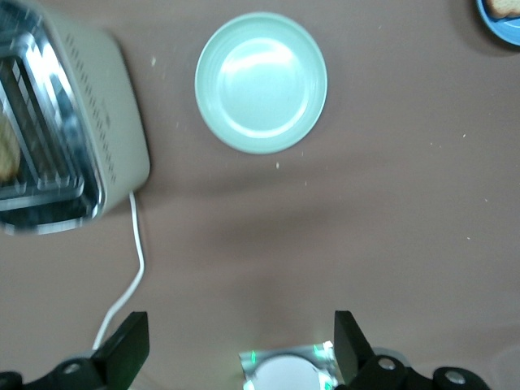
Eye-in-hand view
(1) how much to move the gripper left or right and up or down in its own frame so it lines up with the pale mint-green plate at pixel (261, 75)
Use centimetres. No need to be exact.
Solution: right: 1 centimetre, up: 22 centimetres
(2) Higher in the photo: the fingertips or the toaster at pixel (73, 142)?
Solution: the toaster at pixel (73, 142)
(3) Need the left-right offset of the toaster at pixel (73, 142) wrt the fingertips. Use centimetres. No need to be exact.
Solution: left: 20 centimetres
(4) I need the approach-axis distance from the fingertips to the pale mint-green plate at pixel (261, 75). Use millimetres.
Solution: 342 millimetres
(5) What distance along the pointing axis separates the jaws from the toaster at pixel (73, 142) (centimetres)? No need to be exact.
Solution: 19 centimetres
